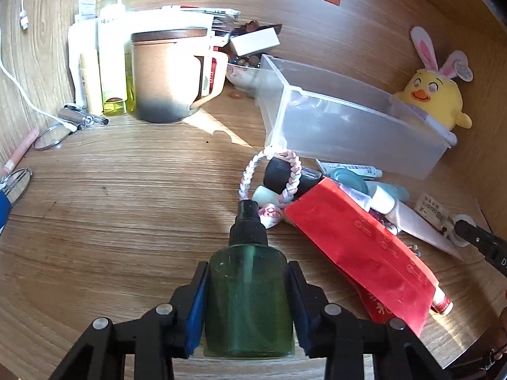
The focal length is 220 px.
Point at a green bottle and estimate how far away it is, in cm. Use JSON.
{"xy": [248, 316], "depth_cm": 8.0}
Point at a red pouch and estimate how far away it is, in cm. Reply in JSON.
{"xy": [348, 235], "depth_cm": 13.1}
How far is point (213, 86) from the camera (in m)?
0.206
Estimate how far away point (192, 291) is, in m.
0.085
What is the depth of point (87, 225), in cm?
13.6
